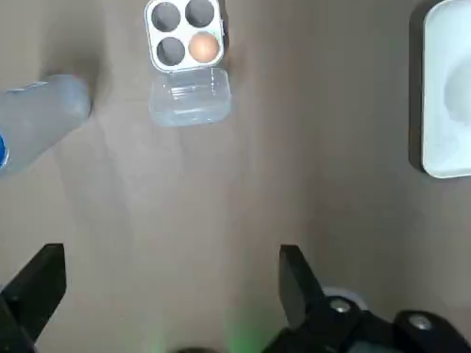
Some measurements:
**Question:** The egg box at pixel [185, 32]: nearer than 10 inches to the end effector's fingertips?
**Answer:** nope

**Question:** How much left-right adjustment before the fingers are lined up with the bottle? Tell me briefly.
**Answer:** 6.8 inches left, roughly.

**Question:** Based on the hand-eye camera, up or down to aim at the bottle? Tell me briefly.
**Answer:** Up, in the image.

